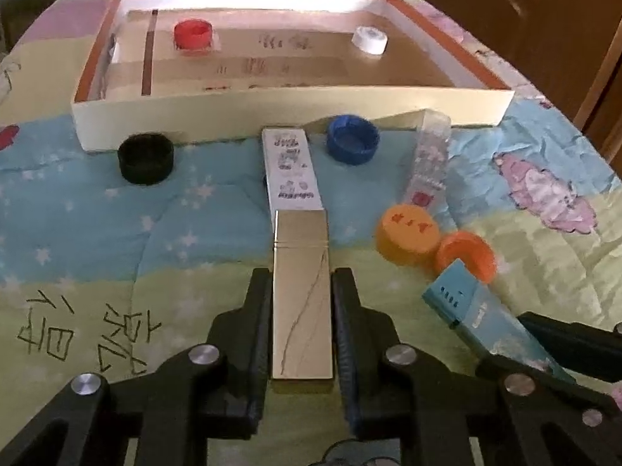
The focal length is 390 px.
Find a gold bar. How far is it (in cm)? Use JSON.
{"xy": [303, 332], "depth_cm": 10.3}
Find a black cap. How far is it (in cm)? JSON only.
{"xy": [144, 157], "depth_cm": 18.9}
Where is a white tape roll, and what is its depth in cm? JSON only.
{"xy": [370, 40], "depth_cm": 31.8}
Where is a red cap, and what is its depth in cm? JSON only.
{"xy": [194, 35], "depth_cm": 28.2}
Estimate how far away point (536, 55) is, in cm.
63.6
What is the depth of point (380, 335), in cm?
8.8
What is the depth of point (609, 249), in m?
0.20
